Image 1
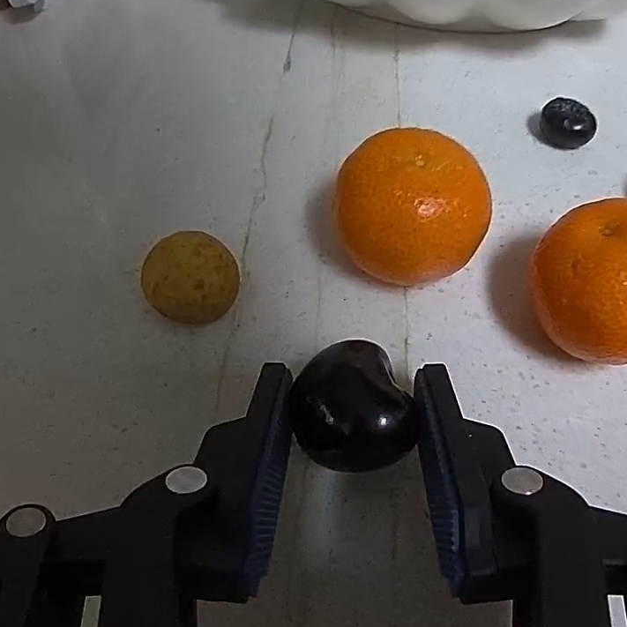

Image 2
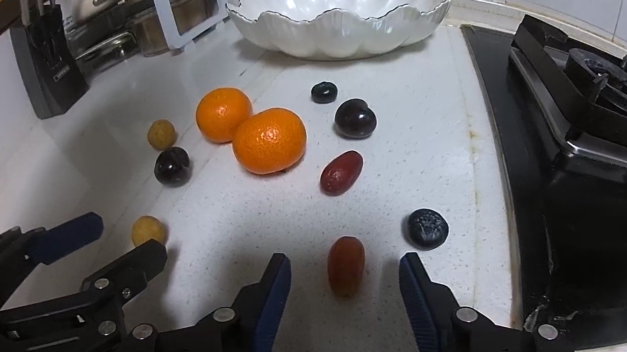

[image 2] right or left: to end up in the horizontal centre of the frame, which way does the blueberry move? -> Right.
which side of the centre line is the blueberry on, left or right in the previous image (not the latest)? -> Right.
